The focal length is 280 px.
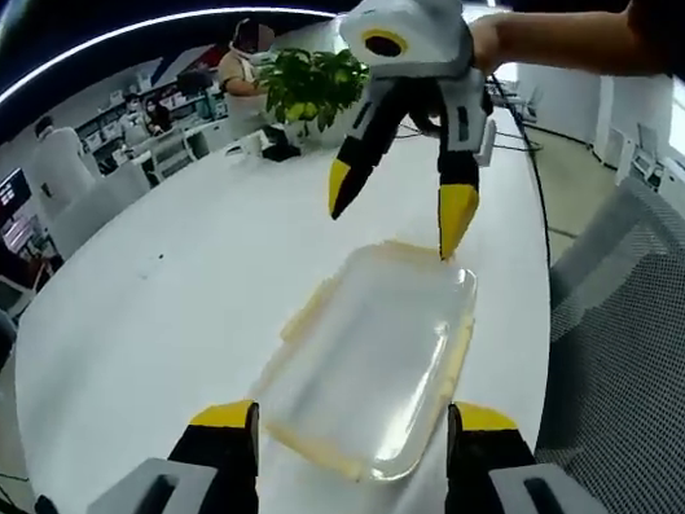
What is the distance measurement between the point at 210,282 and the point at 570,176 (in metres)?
3.651

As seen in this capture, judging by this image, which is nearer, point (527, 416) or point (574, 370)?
point (527, 416)

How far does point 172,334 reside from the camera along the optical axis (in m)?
0.281

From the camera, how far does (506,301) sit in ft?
0.838

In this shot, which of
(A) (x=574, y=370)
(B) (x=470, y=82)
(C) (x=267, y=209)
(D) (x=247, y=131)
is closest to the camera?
(B) (x=470, y=82)

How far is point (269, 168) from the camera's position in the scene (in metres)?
0.685

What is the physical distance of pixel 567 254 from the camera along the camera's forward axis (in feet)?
0.835

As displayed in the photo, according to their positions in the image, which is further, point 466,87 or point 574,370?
point 574,370

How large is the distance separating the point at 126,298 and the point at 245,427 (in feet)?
1.417

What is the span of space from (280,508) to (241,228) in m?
0.412

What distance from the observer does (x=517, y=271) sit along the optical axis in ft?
0.941

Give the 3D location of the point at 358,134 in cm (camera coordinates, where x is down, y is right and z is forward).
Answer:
(-9.8, 1.1, 20.3)

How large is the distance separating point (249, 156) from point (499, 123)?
100.1 centimetres

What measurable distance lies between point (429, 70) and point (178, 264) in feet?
1.434

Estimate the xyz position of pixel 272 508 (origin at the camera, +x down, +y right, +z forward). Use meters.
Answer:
(0.183, -0.055, 0.133)

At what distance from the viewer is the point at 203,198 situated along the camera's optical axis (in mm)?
611

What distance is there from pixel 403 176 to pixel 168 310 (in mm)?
476

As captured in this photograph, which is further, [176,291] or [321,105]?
[321,105]

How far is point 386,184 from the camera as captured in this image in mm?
502

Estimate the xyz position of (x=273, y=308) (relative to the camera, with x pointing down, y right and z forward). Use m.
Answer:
(0.057, -0.077, 0.294)

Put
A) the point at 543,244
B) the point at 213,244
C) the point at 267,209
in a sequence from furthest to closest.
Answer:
the point at 267,209
the point at 213,244
the point at 543,244

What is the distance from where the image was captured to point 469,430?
0.240ft

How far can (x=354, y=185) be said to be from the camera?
21.7 cm
